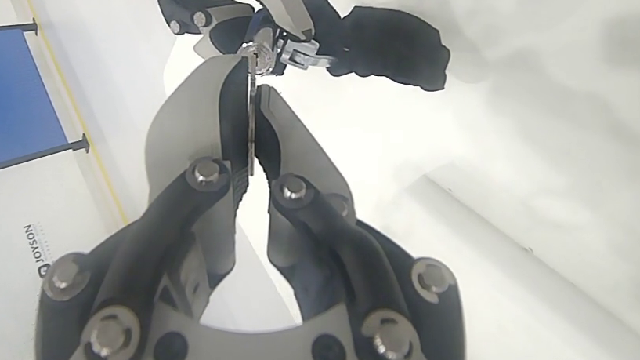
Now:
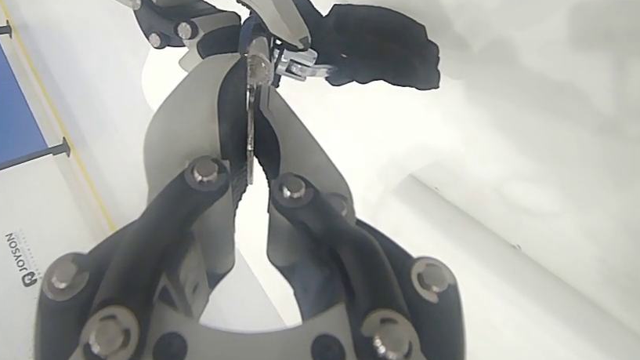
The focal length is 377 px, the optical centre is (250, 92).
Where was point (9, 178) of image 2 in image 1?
[28, 171]
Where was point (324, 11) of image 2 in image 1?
[343, 12]
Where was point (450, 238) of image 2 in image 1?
[460, 239]
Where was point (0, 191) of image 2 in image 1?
[20, 184]
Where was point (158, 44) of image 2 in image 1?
[178, 30]
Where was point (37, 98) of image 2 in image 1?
[59, 95]
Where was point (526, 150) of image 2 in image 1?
[539, 153]
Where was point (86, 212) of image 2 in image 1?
[102, 208]
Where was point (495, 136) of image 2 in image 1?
[508, 138]
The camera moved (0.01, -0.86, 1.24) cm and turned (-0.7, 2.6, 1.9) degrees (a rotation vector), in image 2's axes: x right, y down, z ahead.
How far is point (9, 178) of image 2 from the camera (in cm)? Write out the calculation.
Match in image 1: (28, 171)
Lens distortion: too large to triangulate
Depth by eye ≈ 298.8 cm
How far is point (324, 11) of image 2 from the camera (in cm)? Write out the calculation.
Match in image 1: (343, 12)
Lens distortion: small
Corrected for the turn = (343, 12) rotated by (0.7, -2.6, -1.9) degrees = (323, 5)
Disparity in y = 5 − 11 = -6 px, too small to triangulate
Depth by eye ≈ 40.7 cm
